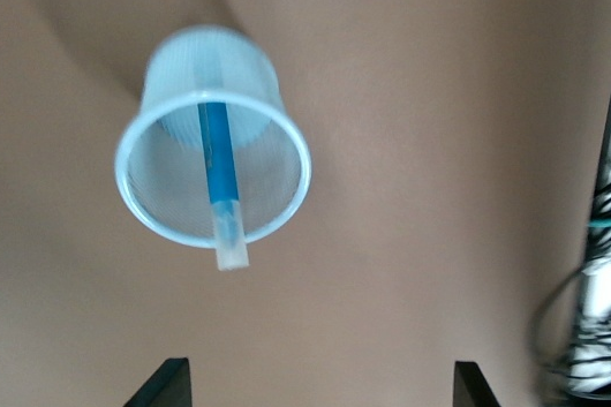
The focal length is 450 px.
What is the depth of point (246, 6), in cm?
25.8
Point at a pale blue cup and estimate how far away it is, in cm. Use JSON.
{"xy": [159, 212], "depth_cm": 23.4}
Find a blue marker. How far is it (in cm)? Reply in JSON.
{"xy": [218, 156], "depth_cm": 23.7}
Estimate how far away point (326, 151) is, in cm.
33.6
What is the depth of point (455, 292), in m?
0.490
